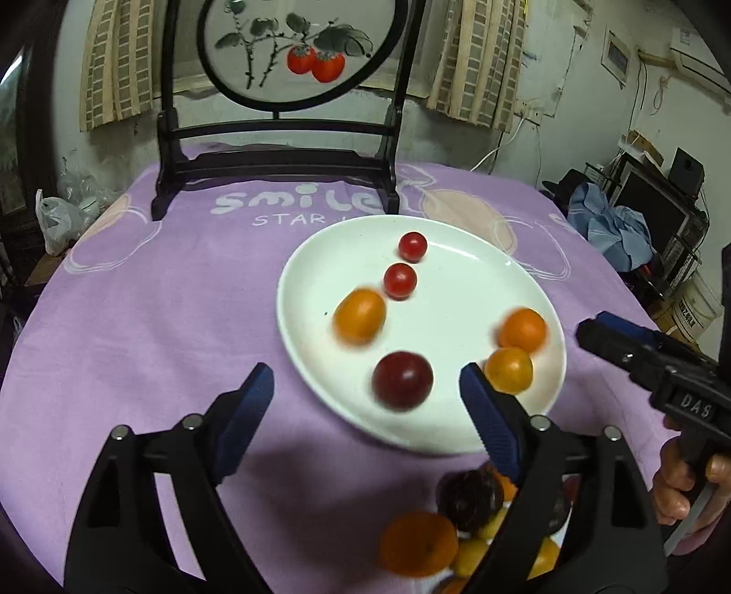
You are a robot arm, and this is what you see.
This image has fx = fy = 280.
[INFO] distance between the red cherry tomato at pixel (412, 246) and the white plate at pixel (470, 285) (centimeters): 8
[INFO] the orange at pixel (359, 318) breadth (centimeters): 3
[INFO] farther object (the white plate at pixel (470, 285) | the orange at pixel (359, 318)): white plate
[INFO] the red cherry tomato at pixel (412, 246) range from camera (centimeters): 28
